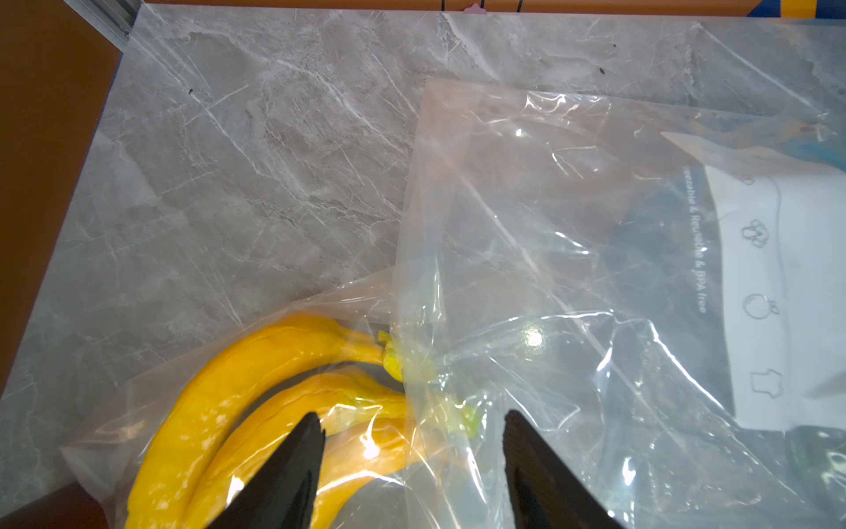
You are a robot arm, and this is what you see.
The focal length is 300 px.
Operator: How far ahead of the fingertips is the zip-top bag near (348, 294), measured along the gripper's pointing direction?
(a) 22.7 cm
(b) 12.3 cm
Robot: (b)
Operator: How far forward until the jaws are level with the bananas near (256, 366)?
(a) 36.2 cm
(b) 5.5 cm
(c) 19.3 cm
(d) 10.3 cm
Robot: (b)
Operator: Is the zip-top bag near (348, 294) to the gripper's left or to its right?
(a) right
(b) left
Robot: (b)
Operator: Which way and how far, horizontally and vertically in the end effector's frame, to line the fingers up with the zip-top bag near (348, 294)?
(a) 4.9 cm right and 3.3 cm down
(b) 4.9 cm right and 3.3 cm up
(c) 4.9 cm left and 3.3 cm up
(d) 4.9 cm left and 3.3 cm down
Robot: (d)
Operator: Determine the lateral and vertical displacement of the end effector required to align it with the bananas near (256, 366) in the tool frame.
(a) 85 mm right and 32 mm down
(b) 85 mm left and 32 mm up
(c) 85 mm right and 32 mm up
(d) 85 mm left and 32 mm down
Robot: (d)
